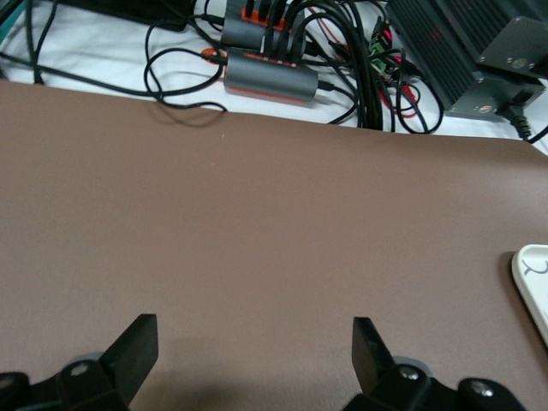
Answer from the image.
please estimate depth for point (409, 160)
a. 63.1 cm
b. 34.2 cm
b. 34.2 cm
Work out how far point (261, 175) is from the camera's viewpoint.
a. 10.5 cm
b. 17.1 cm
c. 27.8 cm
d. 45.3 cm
c. 27.8 cm
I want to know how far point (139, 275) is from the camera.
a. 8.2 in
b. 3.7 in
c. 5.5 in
a. 8.2 in
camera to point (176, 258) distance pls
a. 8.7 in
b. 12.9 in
a. 8.7 in
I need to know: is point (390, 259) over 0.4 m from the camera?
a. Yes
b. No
b. No
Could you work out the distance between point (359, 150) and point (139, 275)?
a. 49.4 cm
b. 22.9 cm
b. 22.9 cm
